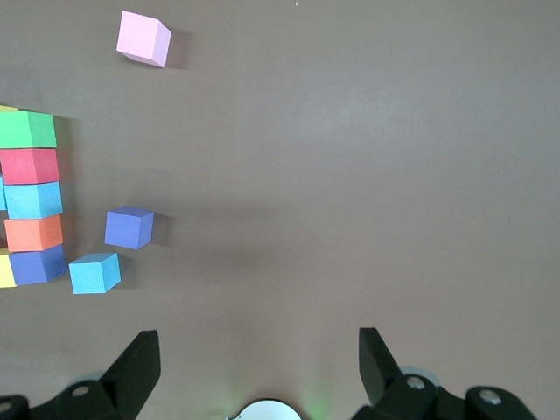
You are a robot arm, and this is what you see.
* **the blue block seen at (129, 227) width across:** 0.079 meters
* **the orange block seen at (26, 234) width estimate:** 0.058 meters
